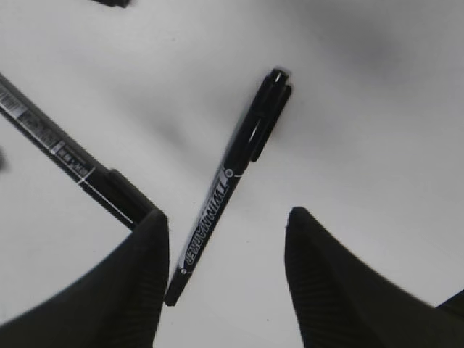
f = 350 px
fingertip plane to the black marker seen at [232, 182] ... 1.8in
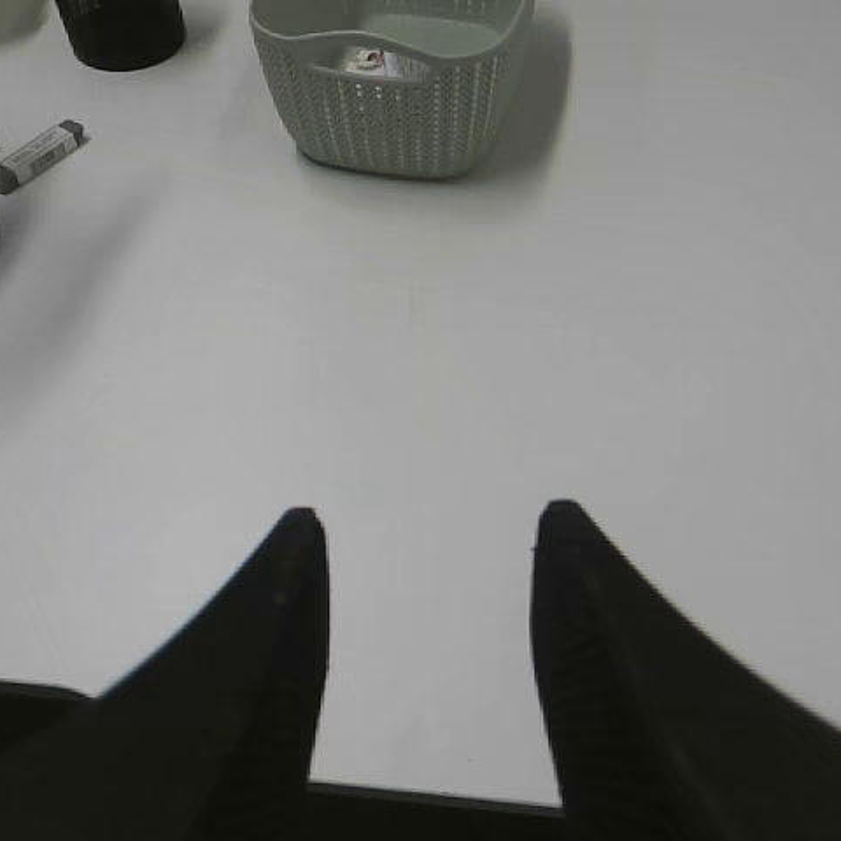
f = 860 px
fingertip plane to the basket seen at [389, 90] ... 15.0in
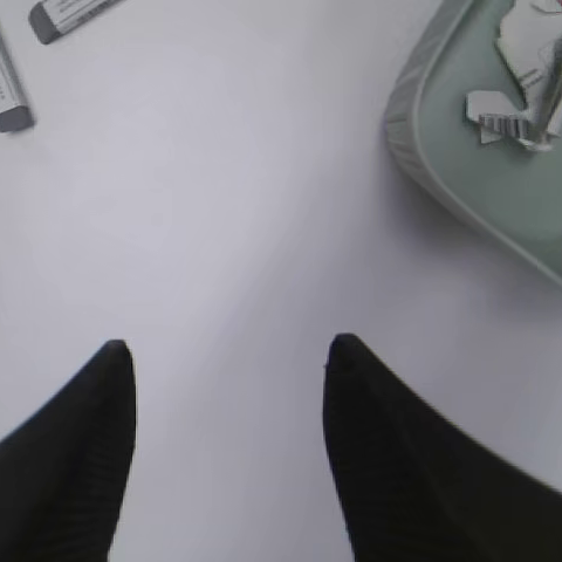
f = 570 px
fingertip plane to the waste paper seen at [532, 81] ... 7.1in
